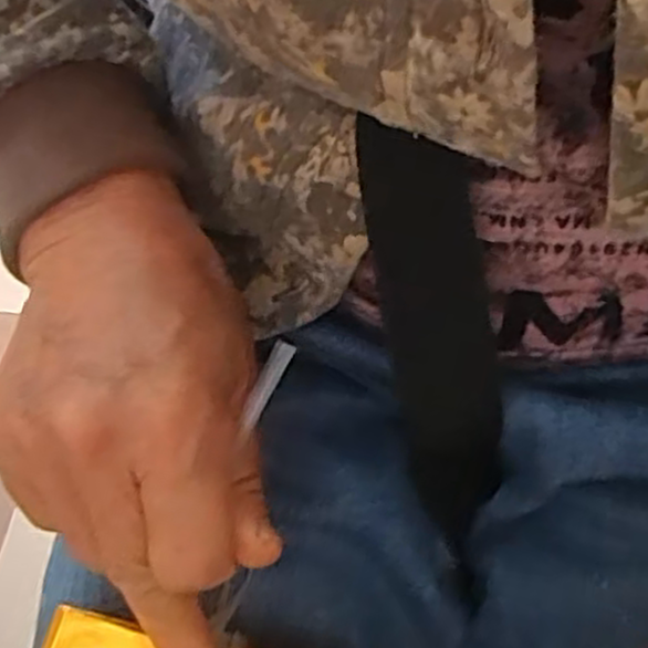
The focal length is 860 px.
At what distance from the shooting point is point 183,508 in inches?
8.85

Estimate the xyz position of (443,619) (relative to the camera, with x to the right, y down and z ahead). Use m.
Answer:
(0.042, 0.104, 0.312)

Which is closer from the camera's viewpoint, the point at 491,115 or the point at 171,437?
the point at 491,115

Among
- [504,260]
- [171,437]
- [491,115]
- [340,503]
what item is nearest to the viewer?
[491,115]

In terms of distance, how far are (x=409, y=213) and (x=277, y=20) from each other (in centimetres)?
7.2

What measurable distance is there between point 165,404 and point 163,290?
0.119 feet

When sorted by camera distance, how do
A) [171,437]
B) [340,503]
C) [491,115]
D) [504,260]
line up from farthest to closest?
[340,503] > [504,260] > [171,437] > [491,115]

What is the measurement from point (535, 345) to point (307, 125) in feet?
0.332

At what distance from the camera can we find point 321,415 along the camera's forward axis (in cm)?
30.1

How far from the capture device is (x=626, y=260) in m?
0.247

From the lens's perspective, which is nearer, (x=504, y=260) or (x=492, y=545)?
(x=504, y=260)

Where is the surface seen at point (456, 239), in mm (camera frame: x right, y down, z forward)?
(37, -24, 237)

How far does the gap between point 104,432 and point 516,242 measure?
0.125m

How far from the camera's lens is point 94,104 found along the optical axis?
0.896ft

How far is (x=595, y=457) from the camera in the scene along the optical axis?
10.56 inches

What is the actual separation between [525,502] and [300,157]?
0.140 metres

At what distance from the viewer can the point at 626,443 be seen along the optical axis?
0.262 metres

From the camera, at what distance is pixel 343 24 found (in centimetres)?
18.2

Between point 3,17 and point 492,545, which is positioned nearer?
point 3,17

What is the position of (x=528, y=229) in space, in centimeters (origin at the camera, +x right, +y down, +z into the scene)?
(5.8, -2.7, 24.4)

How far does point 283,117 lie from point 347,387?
0.327 feet

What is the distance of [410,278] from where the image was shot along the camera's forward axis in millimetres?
246

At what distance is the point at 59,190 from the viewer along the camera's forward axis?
10.40 inches
